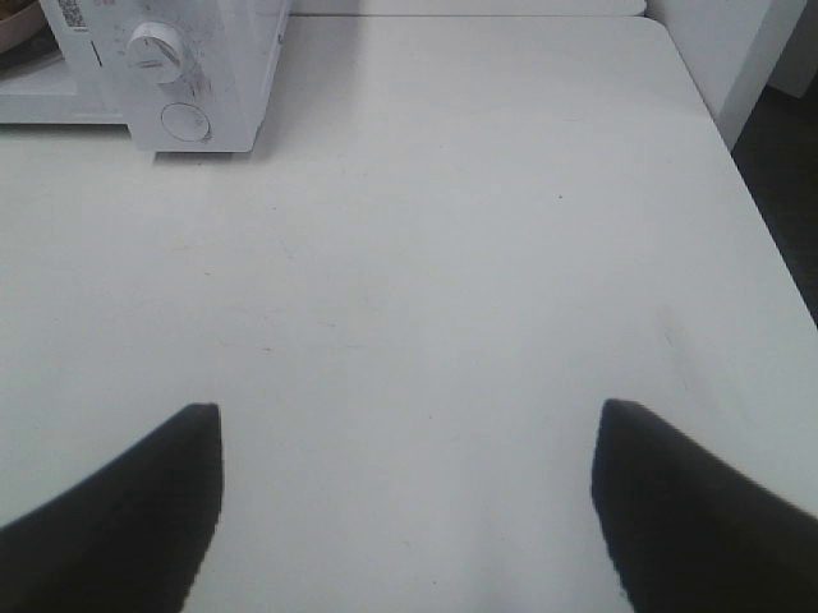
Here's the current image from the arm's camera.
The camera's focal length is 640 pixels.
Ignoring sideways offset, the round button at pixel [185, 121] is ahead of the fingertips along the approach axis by 0.41m.
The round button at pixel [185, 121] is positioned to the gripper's left.
